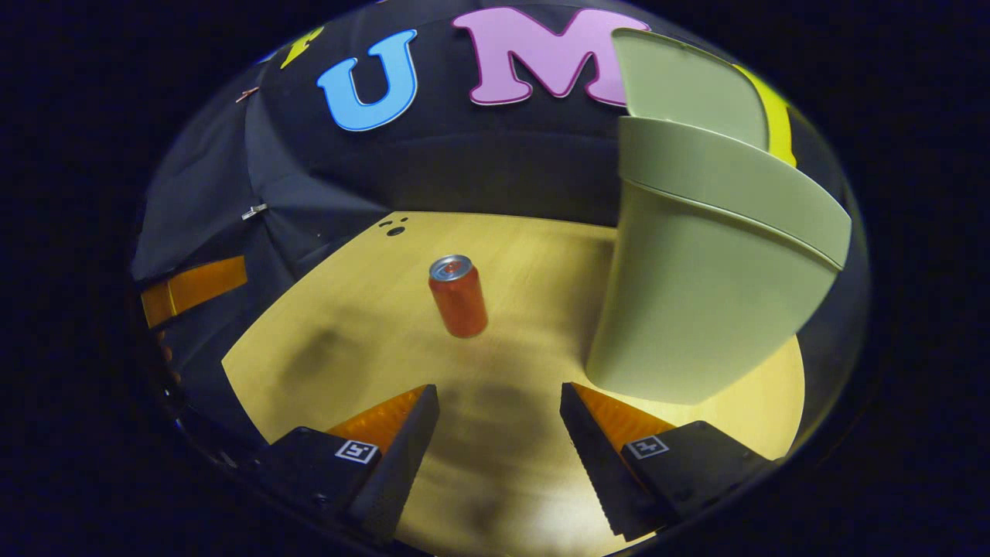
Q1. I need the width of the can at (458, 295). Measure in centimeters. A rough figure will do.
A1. 6 centimeters

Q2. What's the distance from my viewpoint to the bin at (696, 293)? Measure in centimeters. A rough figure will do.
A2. 12 centimeters

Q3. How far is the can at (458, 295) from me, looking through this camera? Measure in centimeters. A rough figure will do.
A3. 29 centimeters

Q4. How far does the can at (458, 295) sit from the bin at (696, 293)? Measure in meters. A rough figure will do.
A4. 0.24 meters

